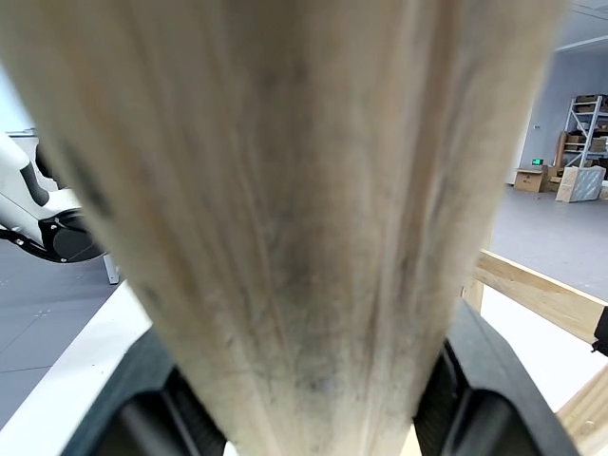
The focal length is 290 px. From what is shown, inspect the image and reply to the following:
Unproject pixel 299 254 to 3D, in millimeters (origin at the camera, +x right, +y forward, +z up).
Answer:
(-3, 63, -2)

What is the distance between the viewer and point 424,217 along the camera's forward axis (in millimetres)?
62

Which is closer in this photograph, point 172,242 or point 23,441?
point 172,242

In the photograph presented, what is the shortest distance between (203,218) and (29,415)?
0.373m

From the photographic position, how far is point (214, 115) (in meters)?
0.055

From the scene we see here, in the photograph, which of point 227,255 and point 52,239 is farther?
point 52,239

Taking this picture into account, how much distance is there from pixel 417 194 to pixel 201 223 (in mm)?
46

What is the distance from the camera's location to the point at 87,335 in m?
0.370

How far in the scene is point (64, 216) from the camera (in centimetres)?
32.1

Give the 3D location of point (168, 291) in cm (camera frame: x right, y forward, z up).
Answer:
(-3.2, 6.4, -1.1)

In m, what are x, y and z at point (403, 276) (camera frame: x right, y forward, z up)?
(0.021, 0.066, -0.008)

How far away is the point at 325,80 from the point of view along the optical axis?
0.206ft

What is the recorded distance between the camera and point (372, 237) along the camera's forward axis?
0.206ft

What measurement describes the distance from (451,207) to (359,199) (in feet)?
0.064

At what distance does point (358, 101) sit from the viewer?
0.181 feet

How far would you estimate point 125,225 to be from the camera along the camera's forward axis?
60 mm

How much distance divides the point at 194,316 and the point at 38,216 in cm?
37.9

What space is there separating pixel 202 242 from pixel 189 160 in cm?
1.7

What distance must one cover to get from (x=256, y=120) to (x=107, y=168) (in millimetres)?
32

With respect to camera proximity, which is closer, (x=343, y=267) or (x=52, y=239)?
(x=343, y=267)

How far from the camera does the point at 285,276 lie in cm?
6.4
